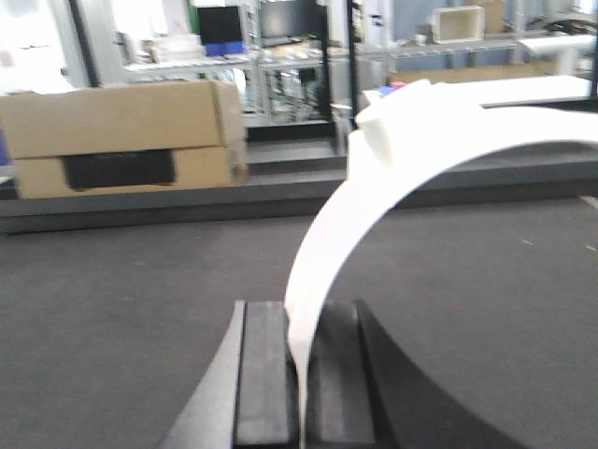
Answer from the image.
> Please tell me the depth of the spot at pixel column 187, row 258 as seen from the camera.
Its depth is about 85.8 cm.
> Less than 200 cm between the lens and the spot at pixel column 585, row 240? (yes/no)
Yes.
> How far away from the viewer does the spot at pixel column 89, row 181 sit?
Approximately 100.2 cm.
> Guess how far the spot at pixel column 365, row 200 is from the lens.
9.7 cm.
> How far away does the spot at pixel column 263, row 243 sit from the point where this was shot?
The spot at pixel column 263, row 243 sits about 88.4 cm away.
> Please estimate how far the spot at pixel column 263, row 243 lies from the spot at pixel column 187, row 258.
Roughly 14.3 cm in a straight line.
